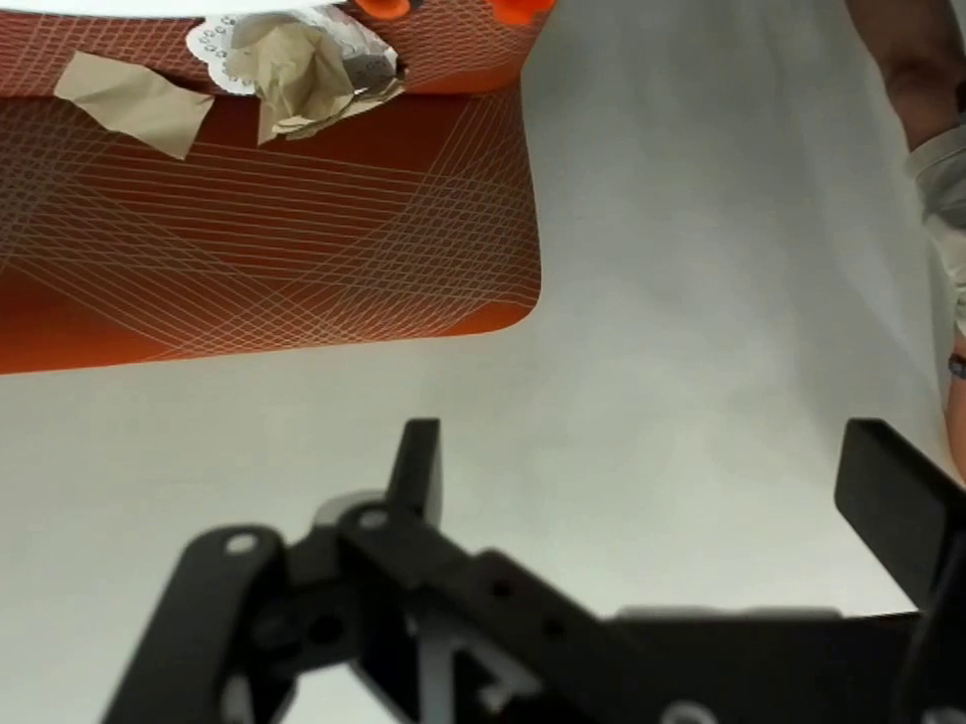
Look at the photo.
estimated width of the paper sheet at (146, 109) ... 9.0 centimeters
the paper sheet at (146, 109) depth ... 97.6 centimeters
